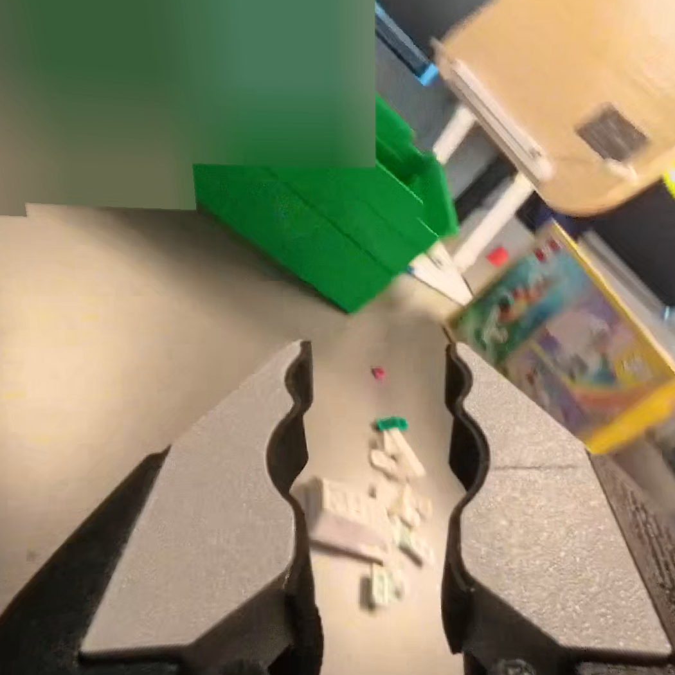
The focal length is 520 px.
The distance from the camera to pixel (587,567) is 0.067 m.
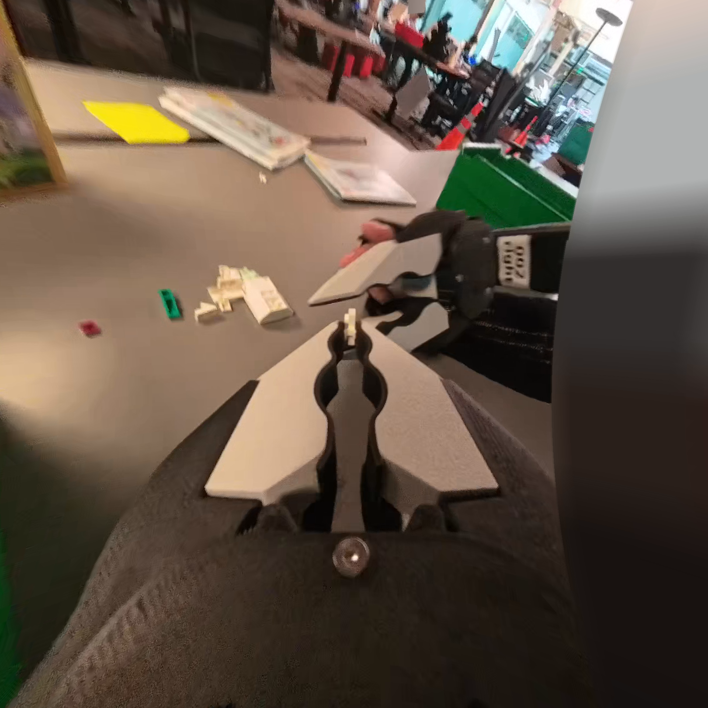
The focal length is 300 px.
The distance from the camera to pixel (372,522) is 0.192 m.
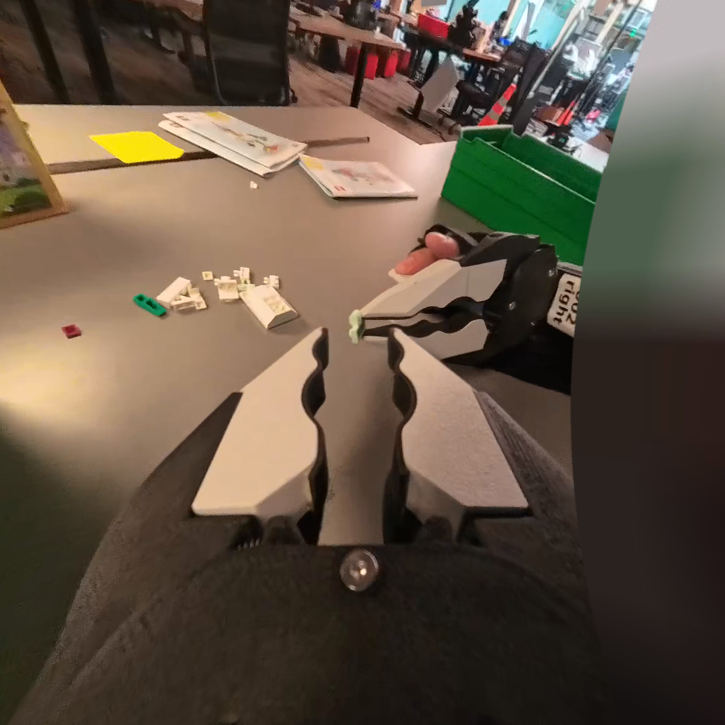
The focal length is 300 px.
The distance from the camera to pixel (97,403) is 0.199 m.
